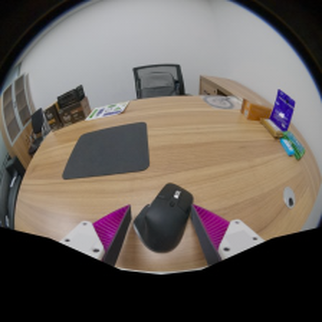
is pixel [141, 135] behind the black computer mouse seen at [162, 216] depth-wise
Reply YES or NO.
YES
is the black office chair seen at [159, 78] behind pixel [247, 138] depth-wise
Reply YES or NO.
YES
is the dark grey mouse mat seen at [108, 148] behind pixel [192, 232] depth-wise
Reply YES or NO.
YES
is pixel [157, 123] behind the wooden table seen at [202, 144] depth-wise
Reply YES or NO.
YES
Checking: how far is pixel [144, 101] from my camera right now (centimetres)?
55.9 cm.
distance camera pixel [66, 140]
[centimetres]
Close to 39.6 cm.
